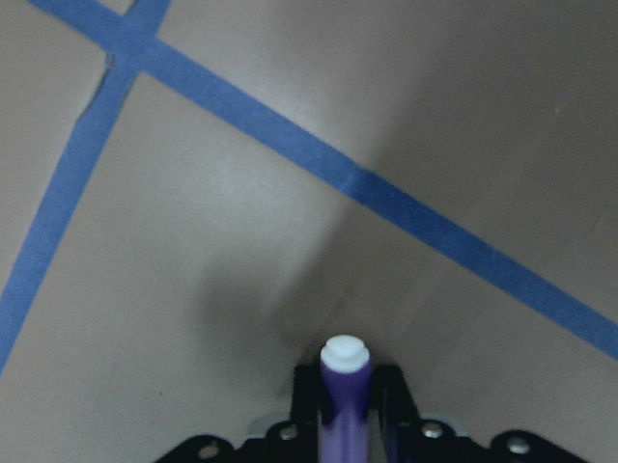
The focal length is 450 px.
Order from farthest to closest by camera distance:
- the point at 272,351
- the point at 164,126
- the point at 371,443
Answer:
the point at 272,351
the point at 164,126
the point at 371,443

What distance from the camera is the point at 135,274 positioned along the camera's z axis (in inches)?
5.66

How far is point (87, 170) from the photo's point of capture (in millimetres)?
134

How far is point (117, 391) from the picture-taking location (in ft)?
0.516

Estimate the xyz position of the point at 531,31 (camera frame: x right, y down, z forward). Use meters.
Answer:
(0.059, -0.054, 0.120)

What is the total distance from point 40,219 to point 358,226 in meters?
0.099

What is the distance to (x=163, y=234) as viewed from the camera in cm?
14.0

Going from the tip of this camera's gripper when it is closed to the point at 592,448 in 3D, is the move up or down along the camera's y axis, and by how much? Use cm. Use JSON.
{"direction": "down", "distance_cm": 2.0}

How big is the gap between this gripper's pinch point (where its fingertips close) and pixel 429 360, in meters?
0.032

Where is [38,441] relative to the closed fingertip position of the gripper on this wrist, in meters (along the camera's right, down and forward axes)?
(-0.114, 0.020, 0.005)

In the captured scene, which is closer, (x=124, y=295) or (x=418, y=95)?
(x=418, y=95)

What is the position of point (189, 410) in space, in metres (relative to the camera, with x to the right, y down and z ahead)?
(-0.043, 0.063, 0.159)

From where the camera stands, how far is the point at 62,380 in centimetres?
15.7

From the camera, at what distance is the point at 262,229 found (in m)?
0.138

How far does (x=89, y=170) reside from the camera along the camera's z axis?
134mm

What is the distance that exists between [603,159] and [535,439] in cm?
8.0

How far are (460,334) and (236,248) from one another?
78mm

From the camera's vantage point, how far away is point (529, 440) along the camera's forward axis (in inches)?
4.12

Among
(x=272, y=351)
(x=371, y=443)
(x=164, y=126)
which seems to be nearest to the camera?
(x=371, y=443)

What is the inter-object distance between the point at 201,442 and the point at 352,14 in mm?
116

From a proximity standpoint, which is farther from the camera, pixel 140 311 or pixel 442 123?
pixel 140 311

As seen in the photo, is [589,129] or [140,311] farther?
[140,311]

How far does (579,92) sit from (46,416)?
20.4 centimetres

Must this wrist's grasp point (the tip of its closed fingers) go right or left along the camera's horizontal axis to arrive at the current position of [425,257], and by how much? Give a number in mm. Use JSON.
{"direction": "right", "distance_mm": 23}

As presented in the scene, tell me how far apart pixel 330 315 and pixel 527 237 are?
0.216 feet

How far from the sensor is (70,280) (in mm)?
145

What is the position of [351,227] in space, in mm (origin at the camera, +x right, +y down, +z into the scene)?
(12, -2, 137)
